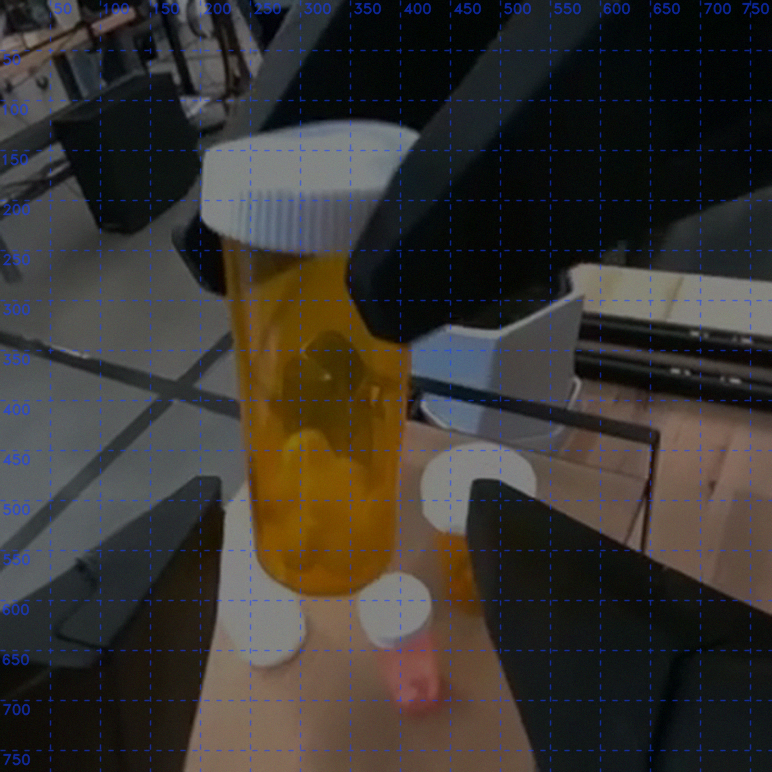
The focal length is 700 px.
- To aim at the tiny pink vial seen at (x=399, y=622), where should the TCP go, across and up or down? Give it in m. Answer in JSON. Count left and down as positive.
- {"left_m": -0.027, "down_m": 0.107}
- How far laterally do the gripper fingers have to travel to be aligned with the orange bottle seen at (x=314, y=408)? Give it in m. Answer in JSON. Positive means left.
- {"left_m": 0.007}
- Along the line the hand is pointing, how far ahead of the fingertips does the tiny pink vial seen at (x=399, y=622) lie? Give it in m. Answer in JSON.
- {"result_m": 0.109}
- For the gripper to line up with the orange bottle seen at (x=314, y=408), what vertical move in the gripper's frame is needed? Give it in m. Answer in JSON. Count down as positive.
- {"down_m": -0.019}
